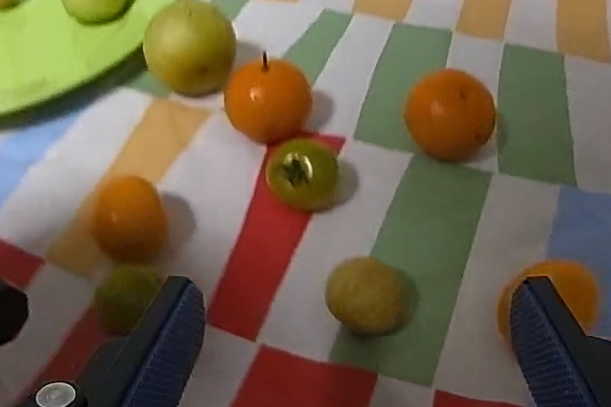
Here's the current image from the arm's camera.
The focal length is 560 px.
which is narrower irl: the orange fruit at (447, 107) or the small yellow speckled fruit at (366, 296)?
small yellow speckled fruit
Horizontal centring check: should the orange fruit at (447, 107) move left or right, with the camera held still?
left
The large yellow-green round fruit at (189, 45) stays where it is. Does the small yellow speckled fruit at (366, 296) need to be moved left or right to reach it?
left
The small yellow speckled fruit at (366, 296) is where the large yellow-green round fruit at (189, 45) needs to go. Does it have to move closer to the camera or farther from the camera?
closer
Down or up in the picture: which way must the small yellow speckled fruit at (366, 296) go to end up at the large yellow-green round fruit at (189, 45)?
up
